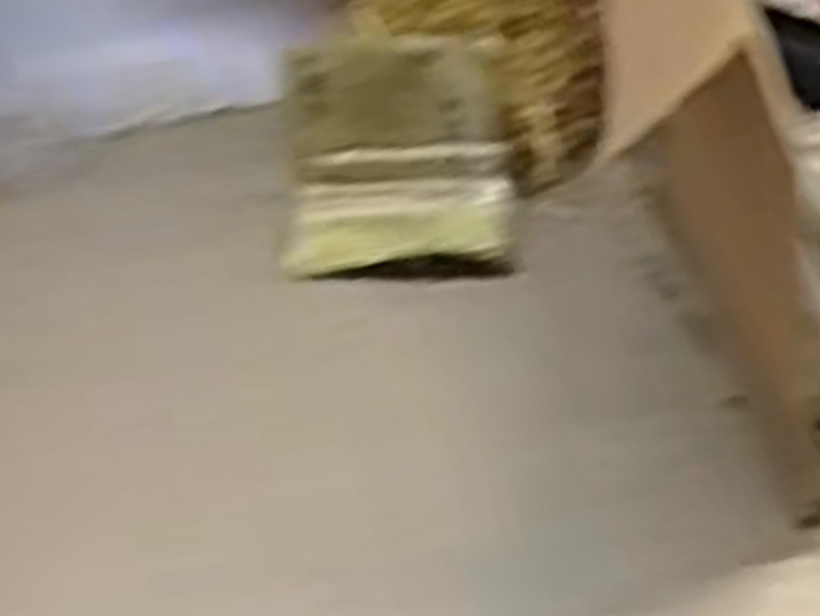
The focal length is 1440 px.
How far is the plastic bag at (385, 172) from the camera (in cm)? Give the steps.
Endpoints: (398, 37), (398, 264)
True size ≈ 14.3 cm
Apparent size = 264 − 37 = 227 px
Distance from the camera = focal length × true size / apparent size = 1440 × 14.3 / 227 = 90.7 cm
